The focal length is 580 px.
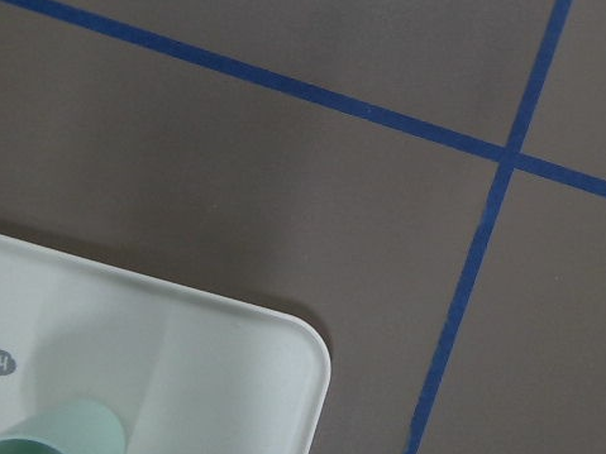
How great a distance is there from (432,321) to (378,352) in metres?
0.039

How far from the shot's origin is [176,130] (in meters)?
0.365

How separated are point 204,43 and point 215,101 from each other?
36mm

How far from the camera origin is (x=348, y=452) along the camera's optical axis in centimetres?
37.6

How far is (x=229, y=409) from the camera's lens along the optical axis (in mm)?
372

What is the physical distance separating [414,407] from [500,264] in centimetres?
10.7

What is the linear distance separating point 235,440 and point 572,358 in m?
0.222

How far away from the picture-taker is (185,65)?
1.189ft

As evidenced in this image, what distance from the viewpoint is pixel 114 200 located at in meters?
0.368

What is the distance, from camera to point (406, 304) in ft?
1.212

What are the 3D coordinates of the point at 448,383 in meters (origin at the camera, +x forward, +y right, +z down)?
(0.372, 0.093, 0.101)

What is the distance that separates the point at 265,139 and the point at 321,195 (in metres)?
0.050

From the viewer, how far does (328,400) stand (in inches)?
14.72

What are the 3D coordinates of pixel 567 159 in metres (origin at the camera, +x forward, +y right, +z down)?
(0.363, 0.167, -0.042)

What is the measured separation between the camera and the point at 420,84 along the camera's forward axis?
361 millimetres

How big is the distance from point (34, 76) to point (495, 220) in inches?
11.83

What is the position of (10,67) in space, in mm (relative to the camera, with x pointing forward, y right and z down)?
(364, -180, -98)

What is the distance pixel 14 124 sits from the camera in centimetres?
36.6
